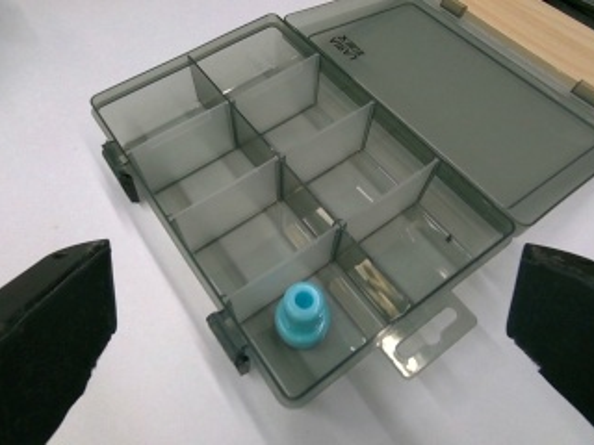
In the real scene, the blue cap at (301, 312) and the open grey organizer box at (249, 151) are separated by 11.0 cm, point to point.
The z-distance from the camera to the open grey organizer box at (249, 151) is 23.9 cm.
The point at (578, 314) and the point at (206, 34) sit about 31.3 cm from each other.
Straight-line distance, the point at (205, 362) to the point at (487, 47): 28.5 cm.
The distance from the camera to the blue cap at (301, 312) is 17.0 cm.
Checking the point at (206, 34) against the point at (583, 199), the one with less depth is the point at (583, 199).
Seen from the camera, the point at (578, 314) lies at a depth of 7.4 cm.
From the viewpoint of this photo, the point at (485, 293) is 21.6 cm away.
